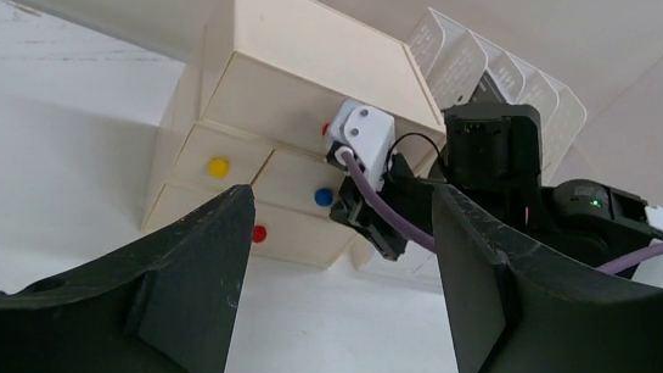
the yellow knob at x=218, y=166 camera distance - 0.44 m.
the yellow knob at x=218, y=166 left/right of gripper - Left.
